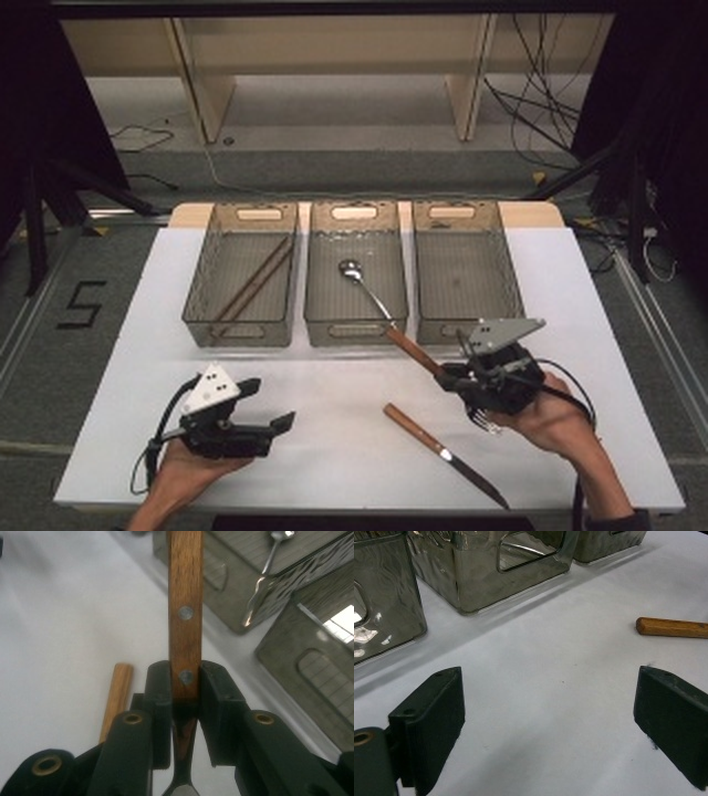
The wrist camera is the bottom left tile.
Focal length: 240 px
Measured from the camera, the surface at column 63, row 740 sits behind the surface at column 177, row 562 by 0.10 m.
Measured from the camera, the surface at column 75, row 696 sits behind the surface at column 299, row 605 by 0.04 m.
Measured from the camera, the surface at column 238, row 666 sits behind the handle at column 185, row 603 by 0.14 m.
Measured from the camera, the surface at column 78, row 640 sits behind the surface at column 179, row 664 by 0.14 m.
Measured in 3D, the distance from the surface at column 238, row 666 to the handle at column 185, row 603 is 0.15 m.
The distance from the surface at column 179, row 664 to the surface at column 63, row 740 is 0.15 m.
